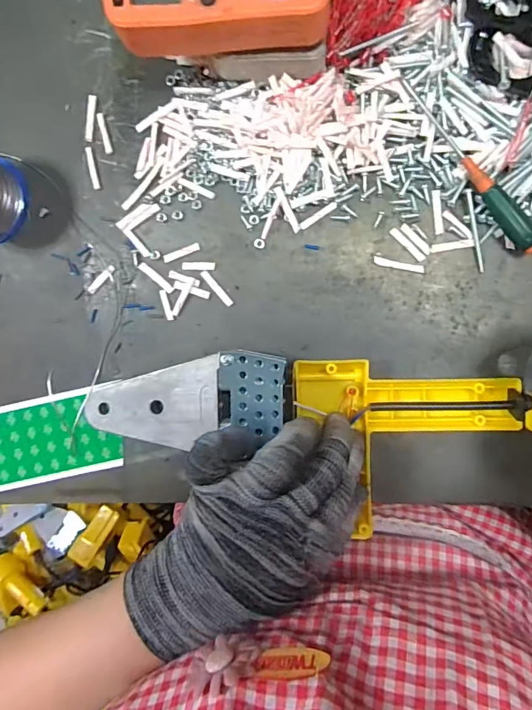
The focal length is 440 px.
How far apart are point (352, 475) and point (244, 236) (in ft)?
0.579

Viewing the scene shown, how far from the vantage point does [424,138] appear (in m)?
0.283

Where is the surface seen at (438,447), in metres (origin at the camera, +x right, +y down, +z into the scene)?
(0.125, 0.065, 0.315)

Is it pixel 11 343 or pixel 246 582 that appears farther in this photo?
pixel 11 343

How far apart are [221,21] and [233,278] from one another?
0.511ft

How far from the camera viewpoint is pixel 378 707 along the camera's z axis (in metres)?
0.221

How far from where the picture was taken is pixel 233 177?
0.307 meters

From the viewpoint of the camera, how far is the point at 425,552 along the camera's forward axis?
32.4cm

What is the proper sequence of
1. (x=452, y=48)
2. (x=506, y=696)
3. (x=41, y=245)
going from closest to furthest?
(x=506, y=696) → (x=452, y=48) → (x=41, y=245)

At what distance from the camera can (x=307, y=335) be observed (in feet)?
1.026

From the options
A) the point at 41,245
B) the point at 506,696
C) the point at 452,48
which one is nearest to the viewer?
the point at 506,696

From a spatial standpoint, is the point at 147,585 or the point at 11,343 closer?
the point at 147,585

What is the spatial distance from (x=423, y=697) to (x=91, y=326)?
29.8 cm

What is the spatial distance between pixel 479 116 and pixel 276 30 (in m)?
0.145

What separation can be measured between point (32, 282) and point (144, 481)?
171 millimetres

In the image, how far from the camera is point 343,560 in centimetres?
28.7

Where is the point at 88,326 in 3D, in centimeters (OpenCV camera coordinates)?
(-13.0, -2.3, 33.6)

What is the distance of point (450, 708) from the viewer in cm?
21.2

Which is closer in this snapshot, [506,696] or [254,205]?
[506,696]

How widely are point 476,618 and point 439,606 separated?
0.020 m

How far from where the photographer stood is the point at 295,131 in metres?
0.287

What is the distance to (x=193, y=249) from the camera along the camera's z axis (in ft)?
1.045

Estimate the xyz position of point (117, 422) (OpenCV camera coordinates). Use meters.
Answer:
(-0.098, 0.043, 0.308)
